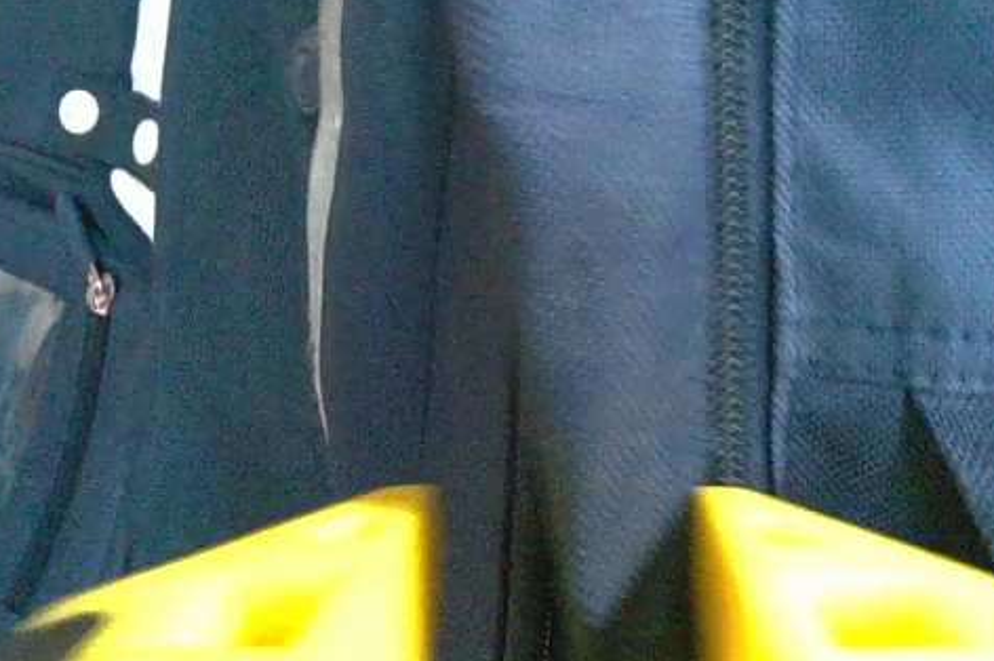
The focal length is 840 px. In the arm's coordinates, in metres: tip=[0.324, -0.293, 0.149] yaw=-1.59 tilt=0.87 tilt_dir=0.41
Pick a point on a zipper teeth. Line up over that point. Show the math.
Zipper teeth: pixel (729, 198)
Going straight down, the gripper lands at: (562, 533)
Offset right in the picture ≈ 0.020 m
Offset up in the picture ≈ 0.038 m
Picture right, in the arm's axes = (cos(yaw), sin(yaw)) = (cos(-1.59), sin(-1.59)) = (-0.019, -1.000)
Picture up, in the arm's axes = (-sin(yaw), cos(yaw)) = (1.000, -0.019)
Move = offset right × picture right + offset up × picture up = 0.020 × (-0.019, -1.000) + 0.038 × (1.000, -0.019) = (0.038, -0.021) m
Goal = tip + move = (0.324, -0.293) + (0.038, -0.021) = (0.362, -0.314) m
Length of the move = √(0.038² + (-0.021)²) = 0.043 m
Already lined up (within 0.02 m)? 0.043 ≥ 0.02, so no
